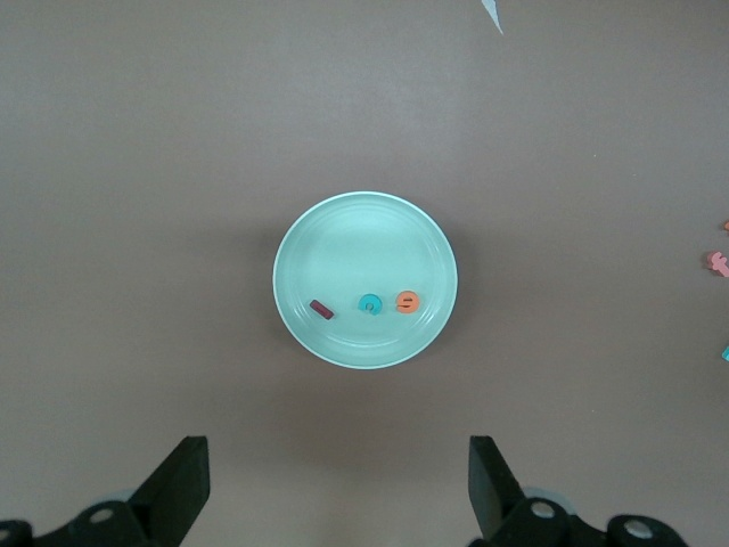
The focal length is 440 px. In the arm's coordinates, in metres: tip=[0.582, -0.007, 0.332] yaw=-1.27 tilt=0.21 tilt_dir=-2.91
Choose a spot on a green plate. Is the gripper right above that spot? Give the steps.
Green plate: at (342, 245)
Spot straight below the gripper: (362, 247)
Error right in the picture ≈ -0.021 m
Error up in the picture ≈ 0.002 m
Picture right, in the arm's axes = (cos(yaw), sin(yaw)) = (cos(-1.27), sin(-1.27)) = (0.296, -0.955)
Picture up, in the arm's axes = (-sin(yaw), cos(yaw)) = (0.955, 0.296)
Move = error right × picture right + error up × picture up = -0.021 × (0.296, -0.955) + 0.002 × (0.955, 0.296) = (-0.004, 0.021) m
Goal = tip + move = (0.582, -0.007) + (-0.004, 0.021) = (0.578, 0.014) m
Length of the move = √((-0.004)² + 0.021²) = 0.021 m
Lined up (within 0.02 m)? 0.021 ≥ 0.02, so no
